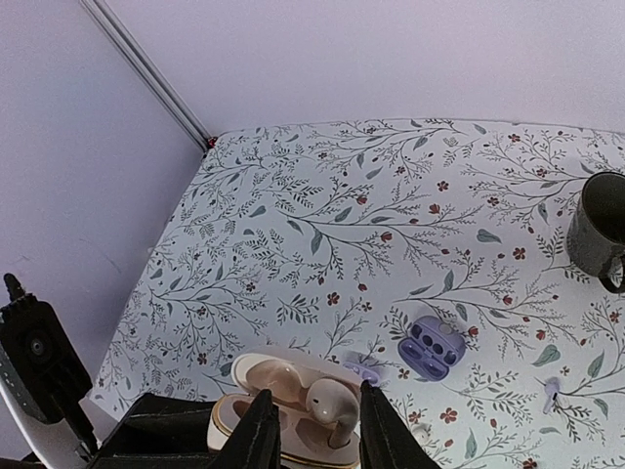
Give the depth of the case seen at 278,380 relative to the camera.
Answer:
0.110 meters or so.
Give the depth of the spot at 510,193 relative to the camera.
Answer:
0.384 meters or so.
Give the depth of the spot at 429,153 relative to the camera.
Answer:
0.469 meters or so.
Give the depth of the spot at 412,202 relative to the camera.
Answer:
0.438 meters or so.
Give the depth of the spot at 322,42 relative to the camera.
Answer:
0.452 meters or so.
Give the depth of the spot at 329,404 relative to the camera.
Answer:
0.099 meters or so.
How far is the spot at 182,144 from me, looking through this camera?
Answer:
About 0.722 meters.
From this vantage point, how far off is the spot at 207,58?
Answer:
Roughly 0.544 meters.
